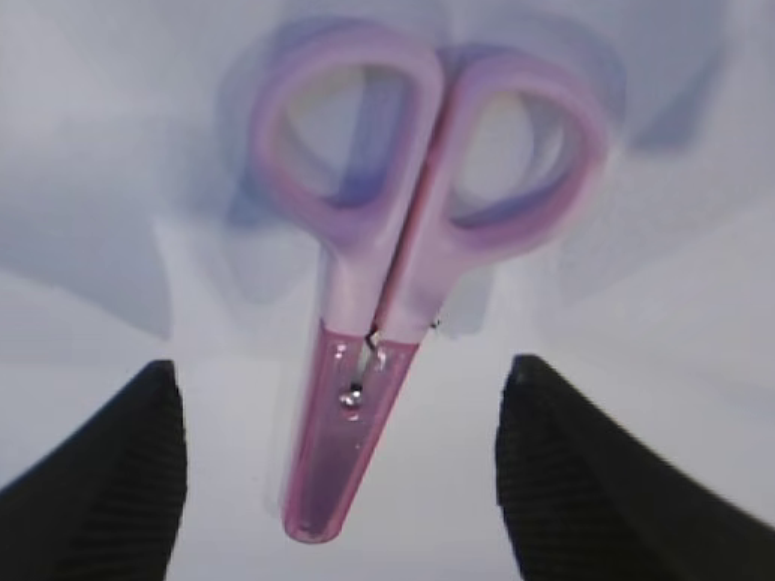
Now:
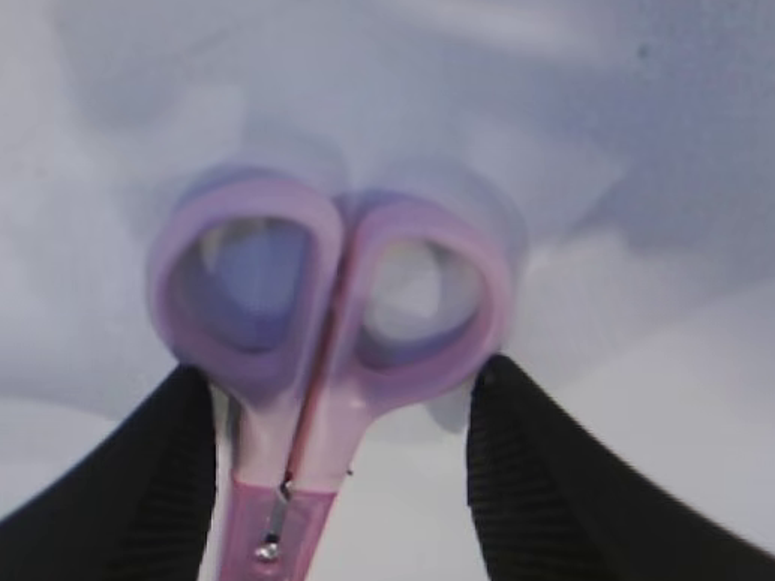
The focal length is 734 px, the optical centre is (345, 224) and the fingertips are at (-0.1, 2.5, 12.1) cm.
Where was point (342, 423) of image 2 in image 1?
[430, 276]
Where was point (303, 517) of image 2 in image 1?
[386, 367]
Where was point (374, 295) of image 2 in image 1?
[469, 150]
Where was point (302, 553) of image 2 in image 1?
[382, 402]
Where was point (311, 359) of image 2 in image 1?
[404, 210]
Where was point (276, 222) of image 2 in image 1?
[377, 75]
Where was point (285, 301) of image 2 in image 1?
[378, 154]
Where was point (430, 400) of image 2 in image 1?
[519, 259]
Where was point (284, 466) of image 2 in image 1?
[371, 316]
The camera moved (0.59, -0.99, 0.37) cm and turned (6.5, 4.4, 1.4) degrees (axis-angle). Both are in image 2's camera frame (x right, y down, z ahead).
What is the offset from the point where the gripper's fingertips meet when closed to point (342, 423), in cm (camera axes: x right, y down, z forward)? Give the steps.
In image 1: (430, 276)
Lens distortion: small
Corrected for the turn = (430, 276) rotated by (-6.5, -4.4, -1.4) degrees = (376, 359)
Shift in y = 359 - 423 = -64 px
Pixels from centre = 359 - 224 = 135 px
Depth = (focal length * move down - pixels from centre * move ahead) / shift = (734 * (-0.99) - 135 * 0.37) / (-64) = (-726.66 - 49.95) / (-64) = -776.61 / (-64) = 12.1 cm
Right of the camera = (x - centre x) * depth / focal length = (342 - 345) * 12.1 / 734 = 0.0 cm
Down from the camera = (y - centre y) * depth / focal length = (423 - 224) * 12.1 / 734 = 3.3 cm
From the fingertips = (right, down, depth) - fingertips = (0.0, 3.3, 12.1) - (-0.1, 2.5, 12.1) = (0.1, 0.8, 0.0) cm
Would the fingertips close on that exact spot? yes
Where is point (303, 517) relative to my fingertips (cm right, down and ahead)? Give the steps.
In image 1: (386, 367)
Lens distortion: small
Corrected for the turn = (386, 367) rotated by (-6.5, -4.4, -1.4) degrees = (335, 455)
Shift in y = 455 - 517 = -62 px
Pixels from centre = 455 - 224 = 231 px
Depth = (focal length * move down - pixels from centre * move ahead) / shift = (734 * (-0.99) - 231 * 0.37) / (-62) = (-726.66 - 85.47) / (-62) = -812.13 / (-62) = 13.1 cm
Right of the camera = (x - centre x) * depth / focal length = (303 - 345) * 13.1 / 734 = -0.7 cm
Down from the camera = (y - centre y) * depth / focal length = (517 - 224) * 13.1 / 734 = 5.2 cm
From the fingertips = (right, down, depth) - fingertips = (-0.7, 5.2, 13.1) - (-0.1, 2.5, 12.1) = (-0.6, 2.7, 1.0) cm
Would the fingertips close on that exact spot? no
